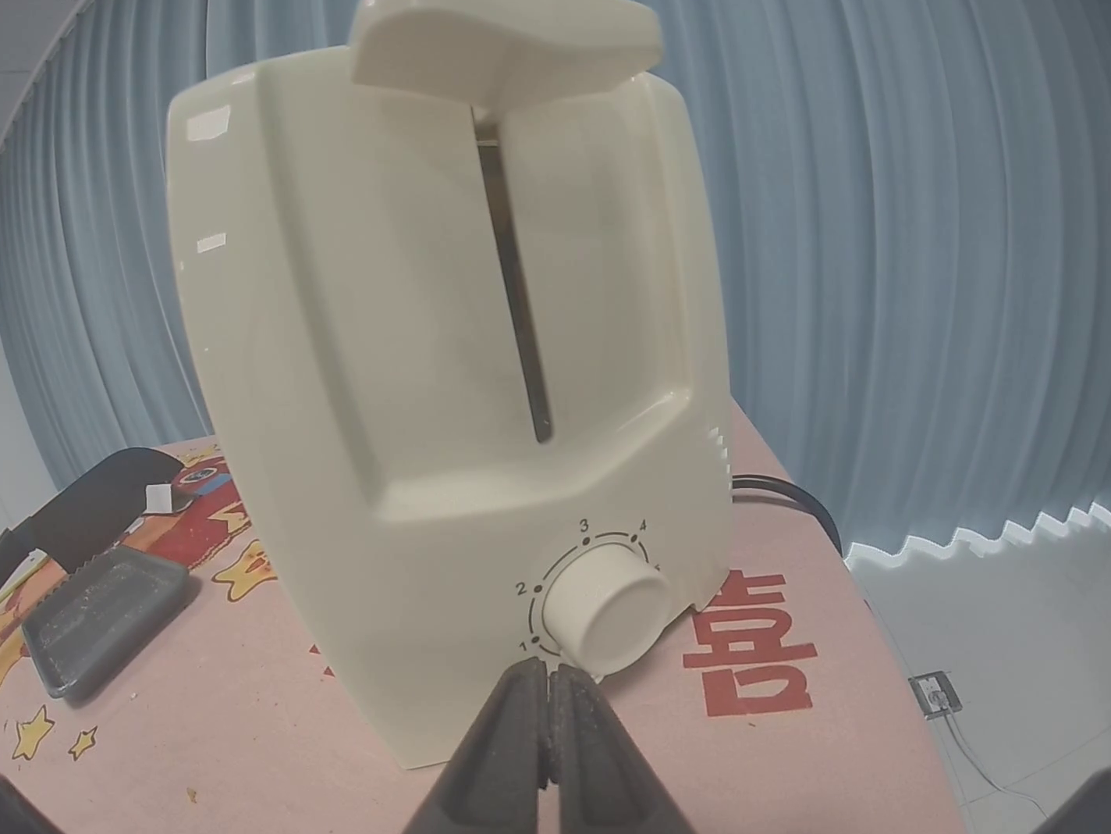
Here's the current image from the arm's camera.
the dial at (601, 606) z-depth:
8.1 cm
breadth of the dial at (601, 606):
2.8 cm
